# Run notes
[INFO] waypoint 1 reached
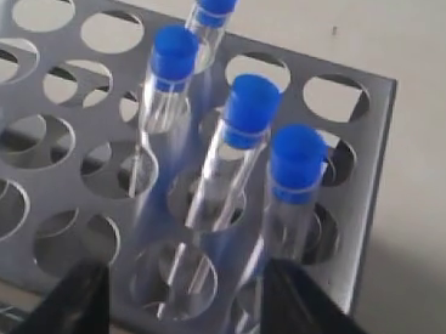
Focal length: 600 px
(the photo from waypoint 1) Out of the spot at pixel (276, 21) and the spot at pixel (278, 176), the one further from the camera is the spot at pixel (276, 21).
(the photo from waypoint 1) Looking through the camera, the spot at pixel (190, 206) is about 15.8 cm away.
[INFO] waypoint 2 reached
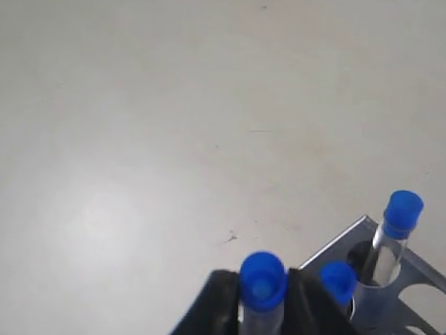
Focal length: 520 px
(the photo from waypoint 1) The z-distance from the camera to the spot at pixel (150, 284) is 14.6 cm.
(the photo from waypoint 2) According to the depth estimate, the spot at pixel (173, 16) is 53.0 cm from the camera.
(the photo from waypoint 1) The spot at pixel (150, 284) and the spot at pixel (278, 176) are 4.1 cm apart.
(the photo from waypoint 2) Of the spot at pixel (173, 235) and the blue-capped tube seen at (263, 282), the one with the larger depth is the spot at pixel (173, 235).
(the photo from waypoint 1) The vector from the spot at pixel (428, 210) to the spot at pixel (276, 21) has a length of 14.1 cm.
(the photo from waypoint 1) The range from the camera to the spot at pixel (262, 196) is 16.1 cm.
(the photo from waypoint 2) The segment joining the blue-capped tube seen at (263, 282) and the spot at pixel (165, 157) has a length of 28.3 cm.
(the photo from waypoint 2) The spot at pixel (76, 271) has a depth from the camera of 32.9 cm.
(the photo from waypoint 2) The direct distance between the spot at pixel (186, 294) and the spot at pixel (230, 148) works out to 12.2 cm.
